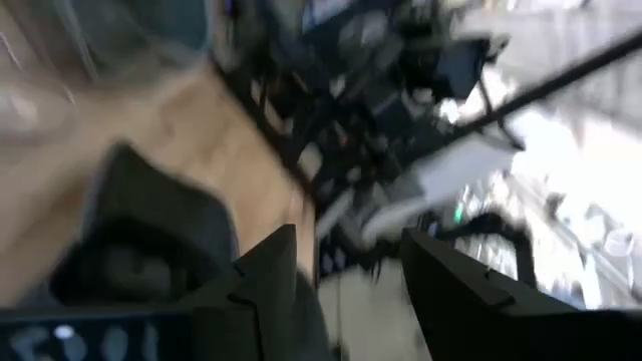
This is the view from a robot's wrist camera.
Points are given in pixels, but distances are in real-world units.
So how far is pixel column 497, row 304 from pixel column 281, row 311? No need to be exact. From pixel column 497, row 304 to pixel column 281, row 311 it is 47 millimeters.
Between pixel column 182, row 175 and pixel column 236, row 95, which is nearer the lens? For pixel column 236, row 95 versus pixel column 182, row 175, closer to the camera is pixel column 182, row 175.
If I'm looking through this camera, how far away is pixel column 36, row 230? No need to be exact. Pixel column 36, row 230 appears at a camera distance of 243 millimeters.
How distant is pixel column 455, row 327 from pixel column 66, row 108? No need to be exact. As the crow flies, pixel column 66, row 108 to pixel column 455, row 327 is 389 millimeters.
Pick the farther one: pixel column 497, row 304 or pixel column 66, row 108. As for pixel column 497, row 304 and pixel column 66, row 108, the farther away is pixel column 66, row 108.
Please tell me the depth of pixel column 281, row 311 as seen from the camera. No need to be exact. Relative to the camera, pixel column 281, row 311 sits at a depth of 78 millimeters.
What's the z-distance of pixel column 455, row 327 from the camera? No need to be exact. Judging by eye, pixel column 455, row 327 is 74 millimeters from the camera.
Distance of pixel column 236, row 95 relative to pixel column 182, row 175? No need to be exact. The segment joining pixel column 182, row 175 and pixel column 236, row 95 has a length of 366 millimeters.
